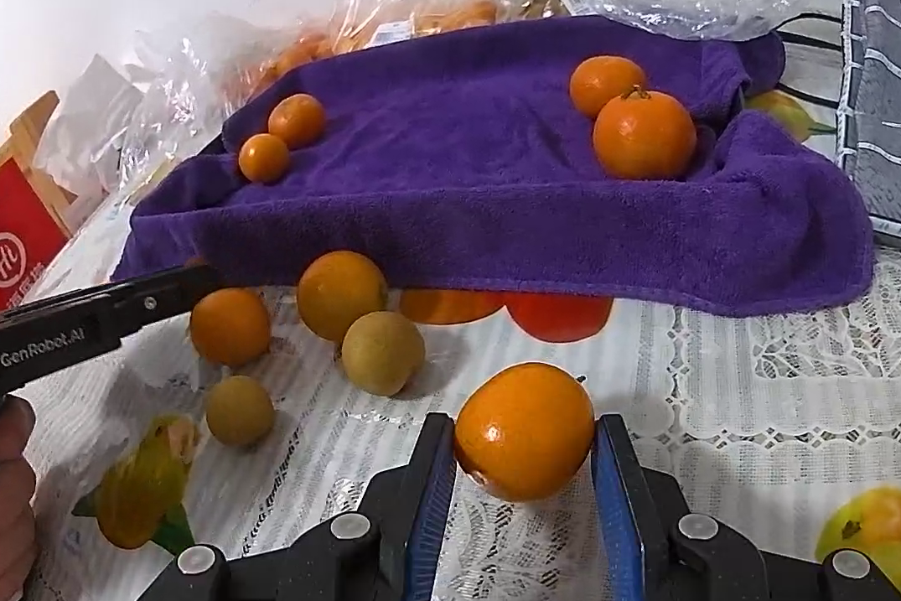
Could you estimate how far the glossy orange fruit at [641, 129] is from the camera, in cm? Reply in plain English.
The distance between the lens and the glossy orange fruit at [641, 129] is 19.1 cm.
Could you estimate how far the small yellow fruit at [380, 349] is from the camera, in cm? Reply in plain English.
The distance between the lens and the small yellow fruit at [380, 349] is 15.7 cm.
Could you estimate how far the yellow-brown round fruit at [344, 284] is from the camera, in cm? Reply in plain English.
The distance between the lens and the yellow-brown round fruit at [344, 284] is 17.2 cm.
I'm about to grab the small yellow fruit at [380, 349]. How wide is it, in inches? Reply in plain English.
The small yellow fruit at [380, 349] has a width of 1.0 in.
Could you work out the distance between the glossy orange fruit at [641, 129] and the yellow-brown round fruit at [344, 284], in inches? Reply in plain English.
The distance from the glossy orange fruit at [641, 129] to the yellow-brown round fruit at [344, 284] is 5.0 in.
